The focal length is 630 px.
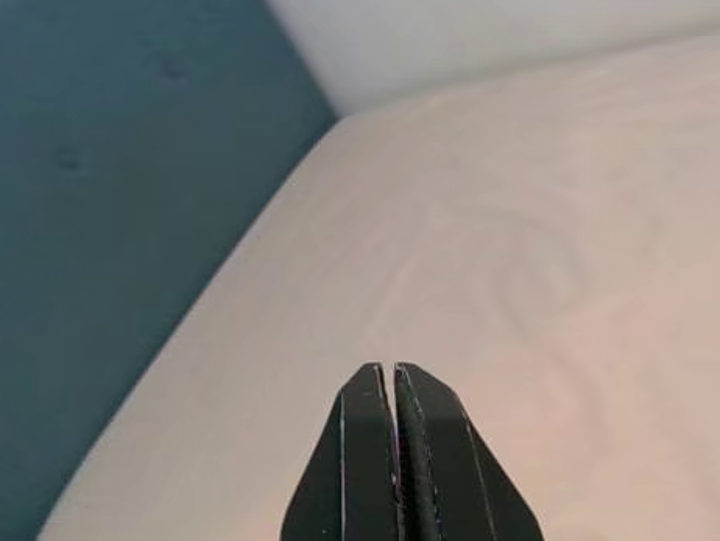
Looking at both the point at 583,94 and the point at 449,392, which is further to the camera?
the point at 583,94

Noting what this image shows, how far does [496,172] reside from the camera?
0.822m

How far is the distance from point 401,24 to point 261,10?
0.230 m

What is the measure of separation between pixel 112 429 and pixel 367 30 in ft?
2.413

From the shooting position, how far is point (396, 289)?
0.759 m

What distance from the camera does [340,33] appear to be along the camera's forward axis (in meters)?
1.088

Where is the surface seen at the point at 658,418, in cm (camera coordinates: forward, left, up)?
(44.3, -20.8, -10.4)

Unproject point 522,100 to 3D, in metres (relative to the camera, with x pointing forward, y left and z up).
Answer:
(0.889, -0.223, 0.232)

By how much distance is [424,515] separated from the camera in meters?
0.074

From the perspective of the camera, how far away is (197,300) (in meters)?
0.963

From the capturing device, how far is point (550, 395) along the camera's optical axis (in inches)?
19.90

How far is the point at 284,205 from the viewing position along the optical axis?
1043 mm

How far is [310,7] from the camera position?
1083 mm

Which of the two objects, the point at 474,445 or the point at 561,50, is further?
the point at 561,50

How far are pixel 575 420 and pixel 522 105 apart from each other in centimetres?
53.0

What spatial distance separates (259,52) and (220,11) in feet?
0.286

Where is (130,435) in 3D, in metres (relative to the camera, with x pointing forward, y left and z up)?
(0.836, 0.313, -0.225)

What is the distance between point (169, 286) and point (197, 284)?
0.159ft

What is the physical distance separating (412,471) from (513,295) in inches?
22.32

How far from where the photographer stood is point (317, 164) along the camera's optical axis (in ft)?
3.586

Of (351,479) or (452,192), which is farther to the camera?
(452,192)
